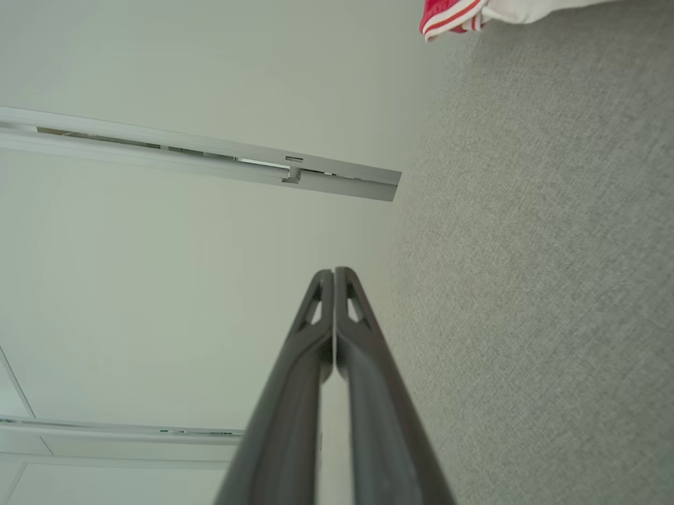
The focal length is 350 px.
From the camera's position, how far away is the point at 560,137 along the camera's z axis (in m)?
0.18

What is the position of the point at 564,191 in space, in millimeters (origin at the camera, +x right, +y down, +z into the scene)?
(112, -30, 174)

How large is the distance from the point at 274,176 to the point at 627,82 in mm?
652

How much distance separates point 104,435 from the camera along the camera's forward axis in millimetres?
1201

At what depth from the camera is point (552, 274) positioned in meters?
0.17

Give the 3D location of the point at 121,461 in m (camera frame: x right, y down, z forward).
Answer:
(-0.851, 0.829, 1.304)

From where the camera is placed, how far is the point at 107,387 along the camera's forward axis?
1082 mm

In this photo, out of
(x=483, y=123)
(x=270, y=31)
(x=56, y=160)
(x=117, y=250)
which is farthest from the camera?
(x=117, y=250)

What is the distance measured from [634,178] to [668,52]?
0.05m

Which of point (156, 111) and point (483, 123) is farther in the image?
point (156, 111)

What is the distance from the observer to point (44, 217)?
727 mm

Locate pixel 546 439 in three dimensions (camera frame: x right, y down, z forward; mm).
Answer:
(102, 91, 169)

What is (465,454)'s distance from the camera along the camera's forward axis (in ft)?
0.73

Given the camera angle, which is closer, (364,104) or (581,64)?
(581,64)

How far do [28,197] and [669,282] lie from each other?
0.98 metres

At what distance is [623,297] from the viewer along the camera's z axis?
0.14 m

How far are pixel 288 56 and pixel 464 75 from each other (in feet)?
1.35

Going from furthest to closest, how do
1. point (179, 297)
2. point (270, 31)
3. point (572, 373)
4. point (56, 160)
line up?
1. point (179, 297)
2. point (56, 160)
3. point (270, 31)
4. point (572, 373)

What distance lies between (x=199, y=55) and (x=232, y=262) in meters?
0.46

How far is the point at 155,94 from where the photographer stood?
2.007ft

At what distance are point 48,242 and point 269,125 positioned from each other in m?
0.59

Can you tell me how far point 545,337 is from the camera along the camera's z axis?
0.18m

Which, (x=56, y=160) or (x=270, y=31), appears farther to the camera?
(x=56, y=160)
